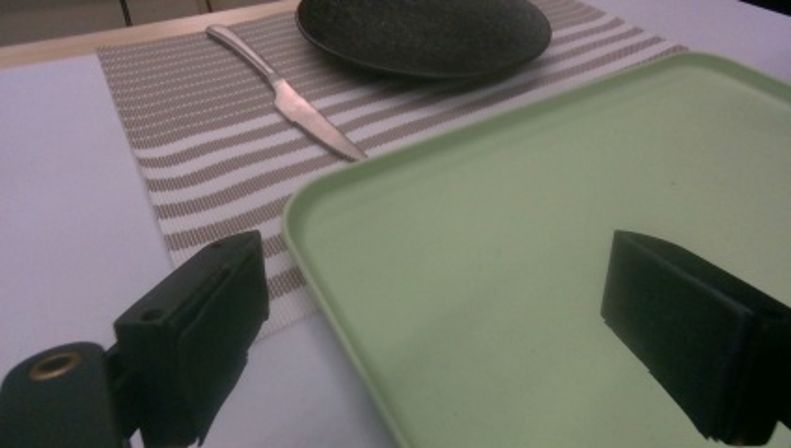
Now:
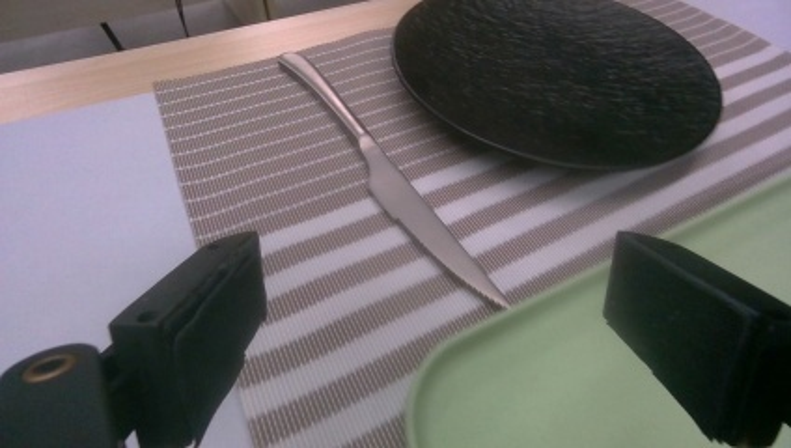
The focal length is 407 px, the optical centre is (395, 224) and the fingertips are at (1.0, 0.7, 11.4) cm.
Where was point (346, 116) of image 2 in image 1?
[259, 63]
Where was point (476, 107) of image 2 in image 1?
[363, 50]
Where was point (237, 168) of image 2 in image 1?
[167, 99]
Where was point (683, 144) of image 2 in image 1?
[527, 55]
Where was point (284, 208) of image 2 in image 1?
[205, 121]
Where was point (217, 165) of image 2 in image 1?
[151, 98]
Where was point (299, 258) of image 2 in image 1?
[213, 149]
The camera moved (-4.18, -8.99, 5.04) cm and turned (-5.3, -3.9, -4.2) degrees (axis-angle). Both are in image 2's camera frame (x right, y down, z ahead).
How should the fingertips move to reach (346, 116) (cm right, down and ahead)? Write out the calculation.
Match in image 1: (259, 63)
Lens distortion: small
With the camera's turn undone = (259, 63) rotated by (5.3, 3.9, 4.2) degrees = (298, 12)
Disparity in y = 12 - 116 = -104 px
Pixels from centre = 12 - 224 = -212 px
Depth = (focal length * move down - pixels from centre * move ahead) / disparity = (407 * (-8.99) - (-212) * 5.04) / (-104) = (-3658.93 - (-1068.48)) / (-104) = -2590.45 / (-104) = 24.9 cm
Right of the camera = (x - centre x) * depth / focal length = (346 - 395) * 24.9 / 407 = -3.0 cm
Down from the camera = (y - centre y) * depth / focal length = (116 - 224) * 24.9 / 407 = -6.6 cm
Offset = (right, down, depth) - fingertips = (-3.0, -6.6, 24.9) - (1.0, 0.7, 11.4) = (-4.0, -7.3, 13.5) cm
Between the fingers? no
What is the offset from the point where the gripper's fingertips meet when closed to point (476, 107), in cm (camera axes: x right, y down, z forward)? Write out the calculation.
Match in image 1: (363, 50)
Lens distortion: small
With the camera's turn undone = (363, 50) rotated by (5.3, 3.9, 4.2) degrees = (405, 3)
Disparity in y = 3 - 107 = -104 px
Pixels from centre = 3 - 224 = -221 px
Depth = (focal length * move down - pixels from centre * move ahead) / disparity = (407 * (-8.99) - (-221) * 5.04) / (-104) = (-3658.93 - (-1113.84)) / (-104) = -2545.09 / (-104) = 24.5 cm
Right of the camera = (x - centre x) * depth / focal length = (476 - 395) * 24.5 / 407 = 4.9 cm
Down from the camera = (y - centre y) * depth / focal length = (107 - 224) * 24.5 / 407 = -7.0 cm
Offset = (right, down, depth) - fingertips = (4.9, -7.0, 24.5) - (1.0, 0.7, 11.4) = (3.9, -7.7, 13.1) cm
Between the fingers? no
